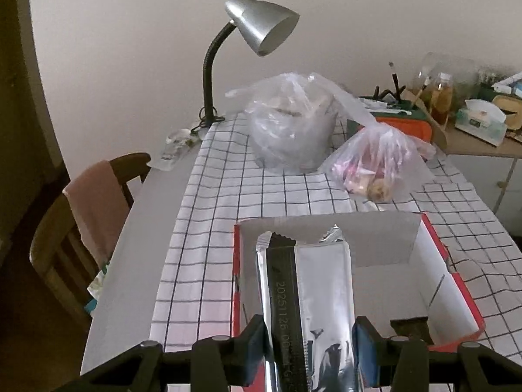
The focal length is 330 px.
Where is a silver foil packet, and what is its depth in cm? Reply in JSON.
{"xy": [312, 376], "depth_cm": 12.5}
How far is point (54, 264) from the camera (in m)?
0.582
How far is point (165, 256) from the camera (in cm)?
53.4
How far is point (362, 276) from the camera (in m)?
0.515
